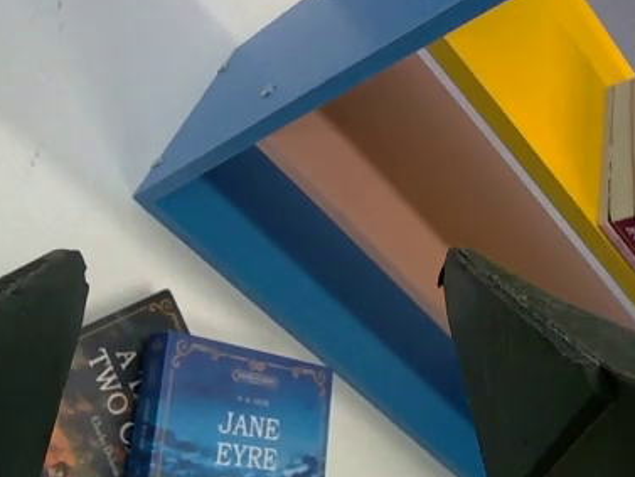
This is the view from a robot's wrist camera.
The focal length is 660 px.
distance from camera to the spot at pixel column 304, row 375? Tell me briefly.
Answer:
Roughly 0.481 metres from the viewpoint.
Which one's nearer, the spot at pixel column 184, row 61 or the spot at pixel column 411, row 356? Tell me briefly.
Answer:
the spot at pixel column 184, row 61
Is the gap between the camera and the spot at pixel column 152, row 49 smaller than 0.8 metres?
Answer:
yep
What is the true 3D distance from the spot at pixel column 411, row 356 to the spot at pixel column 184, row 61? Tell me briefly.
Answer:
About 0.343 metres.
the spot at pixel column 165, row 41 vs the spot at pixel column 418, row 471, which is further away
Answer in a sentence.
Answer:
The spot at pixel column 418, row 471 is further.
